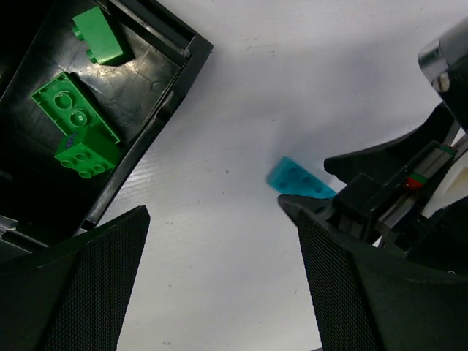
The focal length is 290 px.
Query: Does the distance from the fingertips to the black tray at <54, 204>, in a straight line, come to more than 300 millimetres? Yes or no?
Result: no
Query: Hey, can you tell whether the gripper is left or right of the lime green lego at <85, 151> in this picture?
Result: right
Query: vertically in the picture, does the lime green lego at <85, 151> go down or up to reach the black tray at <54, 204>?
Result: down
